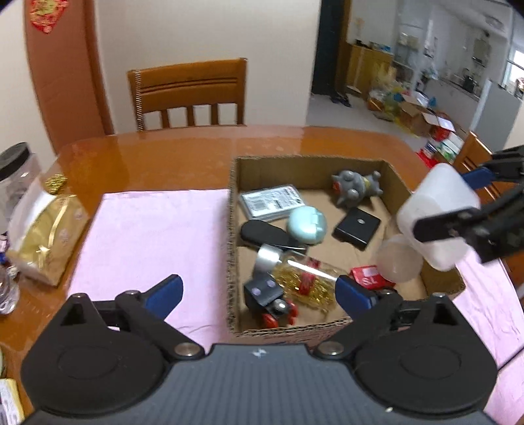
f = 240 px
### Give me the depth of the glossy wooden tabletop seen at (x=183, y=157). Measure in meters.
That's 0.459 m.

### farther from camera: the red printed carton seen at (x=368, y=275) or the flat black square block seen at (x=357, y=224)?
Farther: the flat black square block

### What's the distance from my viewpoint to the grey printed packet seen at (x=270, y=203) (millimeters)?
Depth: 340 mm.

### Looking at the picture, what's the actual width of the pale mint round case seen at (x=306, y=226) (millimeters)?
About 52 mm across.

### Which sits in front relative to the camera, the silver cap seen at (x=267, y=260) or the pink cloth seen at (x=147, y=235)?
The silver cap is in front.

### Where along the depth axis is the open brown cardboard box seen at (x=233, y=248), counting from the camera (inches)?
Roughly 9.0 in from the viewpoint.

